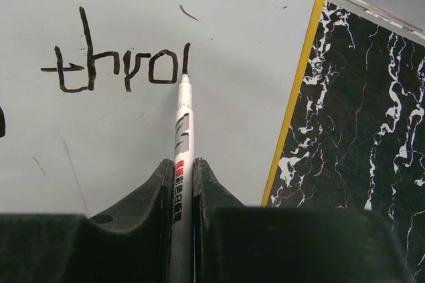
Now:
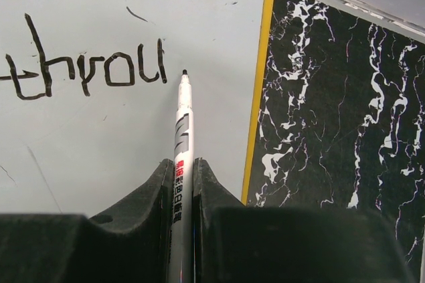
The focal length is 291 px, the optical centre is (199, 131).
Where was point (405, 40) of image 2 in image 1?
[424, 51]
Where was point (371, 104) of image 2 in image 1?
[388, 112]
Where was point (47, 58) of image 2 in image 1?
[95, 52]
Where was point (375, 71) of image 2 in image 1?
[394, 80]
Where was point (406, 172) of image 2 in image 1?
[420, 182]
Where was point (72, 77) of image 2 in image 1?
[116, 73]
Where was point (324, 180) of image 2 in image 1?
[339, 187]
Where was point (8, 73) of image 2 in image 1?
[54, 65]
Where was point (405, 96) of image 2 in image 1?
[422, 106]
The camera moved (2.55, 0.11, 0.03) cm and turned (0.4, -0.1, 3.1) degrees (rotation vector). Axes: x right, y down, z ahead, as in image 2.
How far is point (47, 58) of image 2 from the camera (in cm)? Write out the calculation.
Same point in image 1: (95, 52)
Lens distortion: small
Without the rotation = (95, 52) rotated by (-0.4, 0.1, -3.1) degrees = (92, 60)
Shift in x = 92 - 47 = 45 px
Pixels from centre = 92 - 199 = -107 px
Depth = (focal length * move right - pixels from centre * move ahead) / shift = (291 * 2.55 - (-107) * 0.03) / 45 = (742.05 - (-3.21)) / 45 = 745.26 / 45 = 16.6 cm
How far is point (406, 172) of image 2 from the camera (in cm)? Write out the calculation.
Same point in image 1: (420, 182)
Lens distortion: small
Without the rotation = (420, 182) rotated by (-0.4, 0.1, -3.1) degrees = (424, 172)
Shift in x = 424 - 406 = 18 px
Pixels from centre = 424 - 199 = 225 px
Depth = (focal length * move right - pixels from centre * move ahead) / shift = (291 * 2.55 - 225 * 0.03) / 18 = (742.05 - 6.75) / 18 = 735.3 / 18 = 40.8 cm
